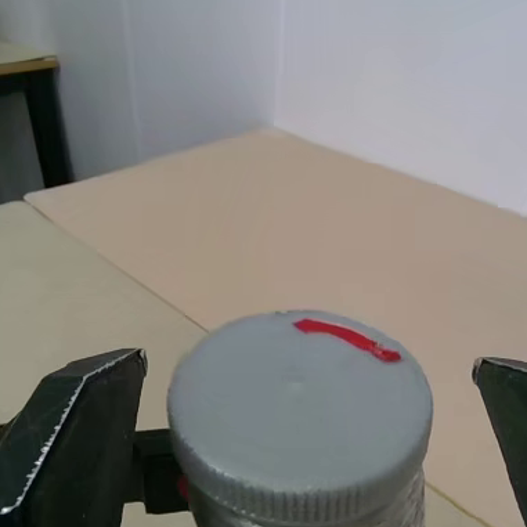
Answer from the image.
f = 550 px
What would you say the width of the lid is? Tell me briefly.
1.6 inches or so.

